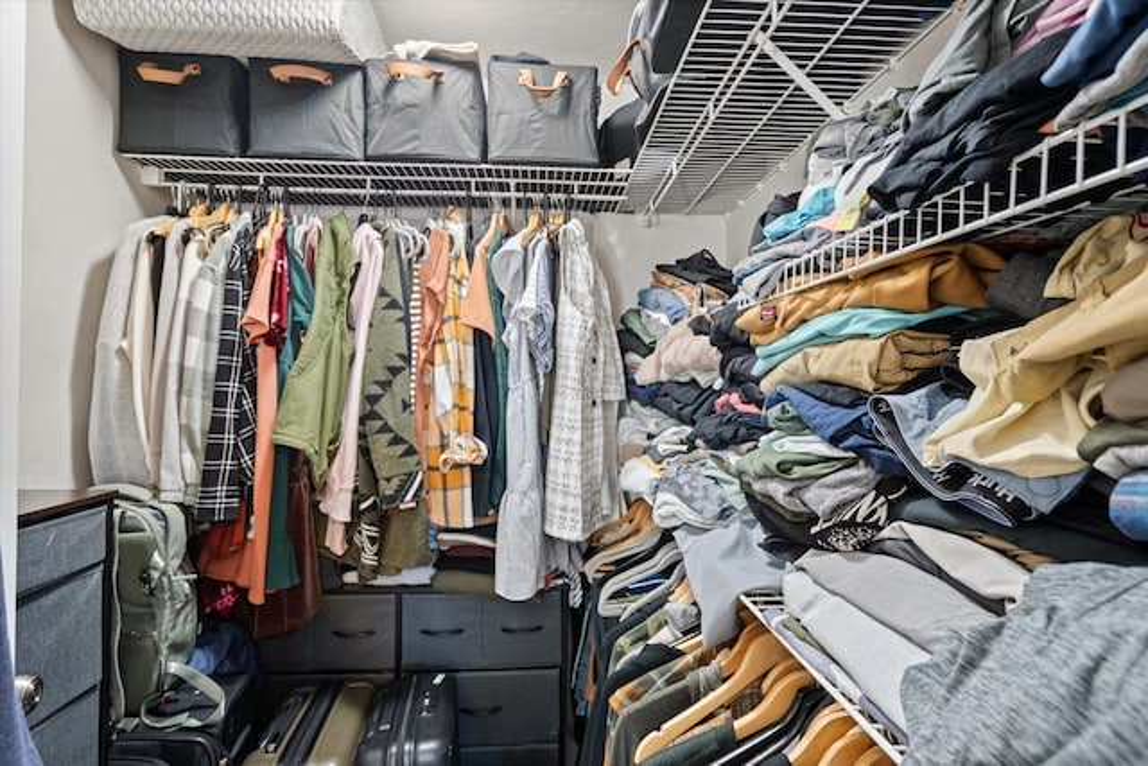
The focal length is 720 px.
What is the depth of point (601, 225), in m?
2.237
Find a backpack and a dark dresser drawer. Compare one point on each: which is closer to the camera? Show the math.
Backpack: at (153, 609), depth ~ 149.1 cm
Dark dresser drawer: at (479, 632), depth ~ 198.7 cm
Compare the depths: 149.1 < 198.7
Closer to the camera: backpack
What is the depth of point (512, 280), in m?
1.837
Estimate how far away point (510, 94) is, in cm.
180.6
